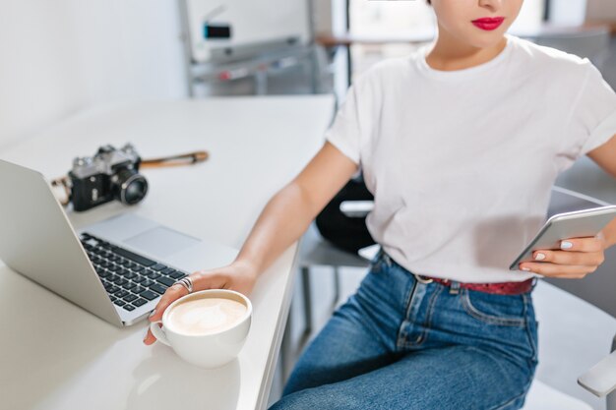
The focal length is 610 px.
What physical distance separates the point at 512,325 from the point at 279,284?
14.5 inches

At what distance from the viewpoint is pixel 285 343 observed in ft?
5.19

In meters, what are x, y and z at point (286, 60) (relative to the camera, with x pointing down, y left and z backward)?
(-0.78, 0.11, -3.27)

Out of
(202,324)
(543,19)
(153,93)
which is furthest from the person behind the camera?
(543,19)

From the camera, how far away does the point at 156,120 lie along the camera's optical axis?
5.42 feet

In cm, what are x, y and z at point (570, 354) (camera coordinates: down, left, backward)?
(45, -78, -181)

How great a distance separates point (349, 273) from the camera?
2344 mm

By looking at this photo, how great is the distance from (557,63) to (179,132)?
93 centimetres

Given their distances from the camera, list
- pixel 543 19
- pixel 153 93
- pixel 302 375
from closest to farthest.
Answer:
1. pixel 302 375
2. pixel 153 93
3. pixel 543 19

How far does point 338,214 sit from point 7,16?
887 millimetres

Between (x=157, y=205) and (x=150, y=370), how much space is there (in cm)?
47

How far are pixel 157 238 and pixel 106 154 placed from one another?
9.7 inches

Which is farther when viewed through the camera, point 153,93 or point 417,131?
point 153,93

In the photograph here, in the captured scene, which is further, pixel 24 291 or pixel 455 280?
pixel 455 280

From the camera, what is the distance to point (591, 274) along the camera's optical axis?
0.93 metres

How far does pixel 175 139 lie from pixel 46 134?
33 centimetres

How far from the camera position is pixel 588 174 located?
2.02m

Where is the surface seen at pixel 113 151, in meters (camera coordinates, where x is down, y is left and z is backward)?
(-0.09, 0.34, -1.05)

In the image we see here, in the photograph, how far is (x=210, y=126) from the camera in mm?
1565

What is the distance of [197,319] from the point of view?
59 cm

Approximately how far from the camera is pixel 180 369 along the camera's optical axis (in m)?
0.61

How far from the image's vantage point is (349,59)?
4.42 meters
